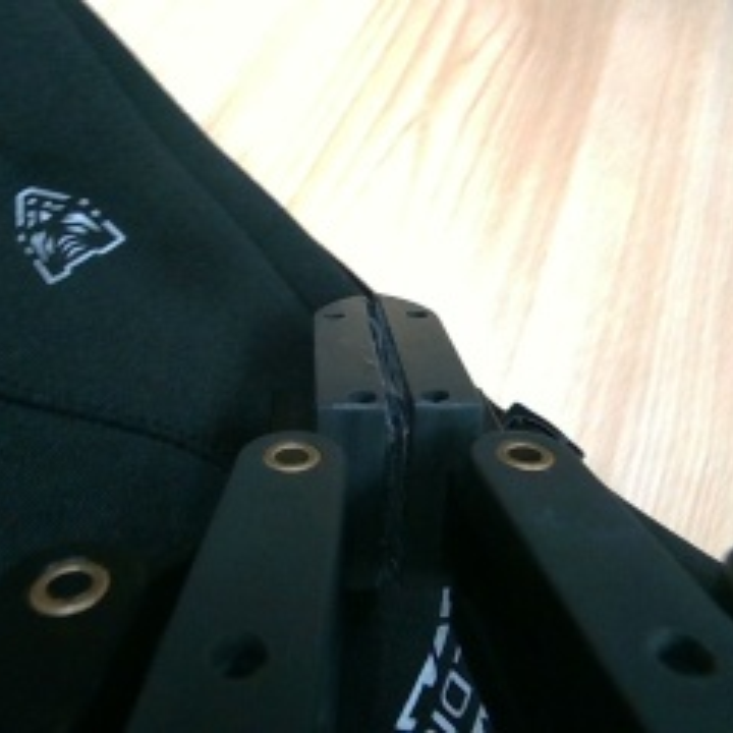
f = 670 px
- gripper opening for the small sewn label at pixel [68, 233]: 1.3cm
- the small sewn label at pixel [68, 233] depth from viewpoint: 10.1cm
